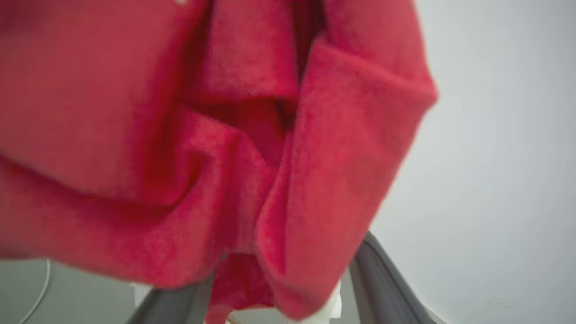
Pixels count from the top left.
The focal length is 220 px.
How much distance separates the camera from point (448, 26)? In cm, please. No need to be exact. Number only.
45
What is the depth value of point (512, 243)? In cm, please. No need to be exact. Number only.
45
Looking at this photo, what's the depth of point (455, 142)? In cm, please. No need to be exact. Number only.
49
